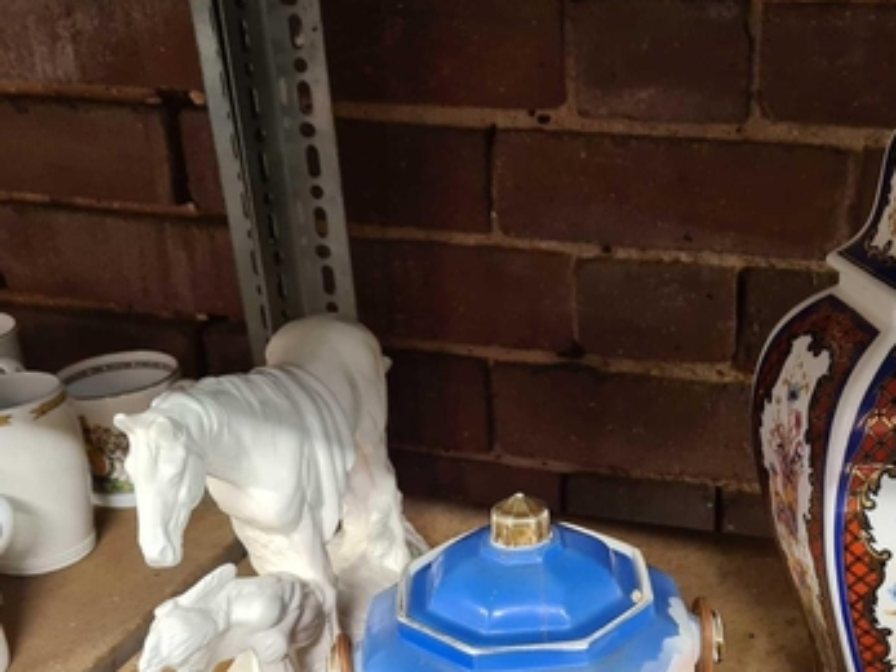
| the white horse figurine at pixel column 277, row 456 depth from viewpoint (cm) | 88 |
